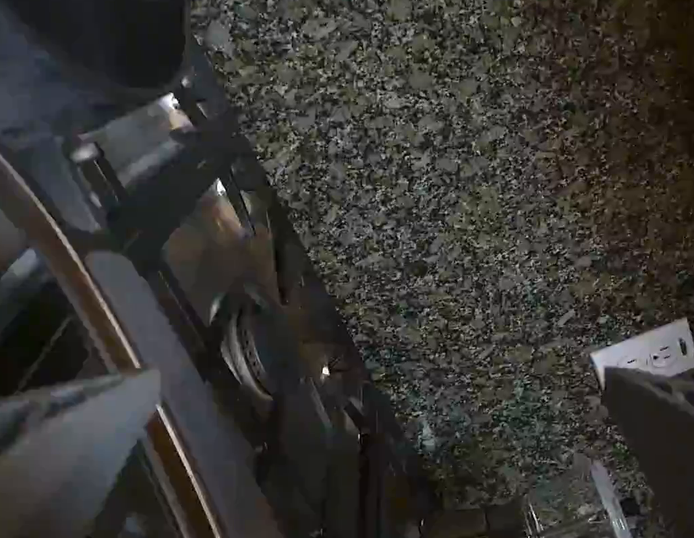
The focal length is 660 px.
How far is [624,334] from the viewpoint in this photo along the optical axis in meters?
0.70

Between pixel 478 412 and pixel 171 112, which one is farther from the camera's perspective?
pixel 478 412

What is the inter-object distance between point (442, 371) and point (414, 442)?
105 mm

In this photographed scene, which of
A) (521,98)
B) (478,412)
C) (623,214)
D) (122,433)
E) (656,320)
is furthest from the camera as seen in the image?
(478,412)

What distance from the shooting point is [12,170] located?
0.14 m

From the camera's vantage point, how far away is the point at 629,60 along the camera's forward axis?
56.9cm

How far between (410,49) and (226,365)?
0.34 meters

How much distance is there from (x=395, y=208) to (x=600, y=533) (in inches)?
13.93

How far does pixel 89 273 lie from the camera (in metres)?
0.14

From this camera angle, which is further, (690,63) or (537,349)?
(537,349)

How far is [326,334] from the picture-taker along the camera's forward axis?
578 mm

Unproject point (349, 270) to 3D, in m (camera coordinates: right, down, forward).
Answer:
(0.000, 0.004, 0.681)

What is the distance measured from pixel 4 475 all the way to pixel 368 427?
540 mm

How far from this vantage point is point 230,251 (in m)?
0.46

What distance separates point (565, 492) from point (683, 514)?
79.3 centimetres

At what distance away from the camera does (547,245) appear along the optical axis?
656mm

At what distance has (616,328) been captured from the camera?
0.69 m

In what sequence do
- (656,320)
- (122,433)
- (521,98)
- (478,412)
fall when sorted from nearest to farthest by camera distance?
1. (122,433)
2. (521,98)
3. (656,320)
4. (478,412)

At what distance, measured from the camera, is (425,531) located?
0.62m

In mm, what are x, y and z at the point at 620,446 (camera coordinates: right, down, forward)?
(322, 216, 765)

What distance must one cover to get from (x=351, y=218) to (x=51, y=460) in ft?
1.89

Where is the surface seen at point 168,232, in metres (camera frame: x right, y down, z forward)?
(-0.103, -0.019, 0.376)
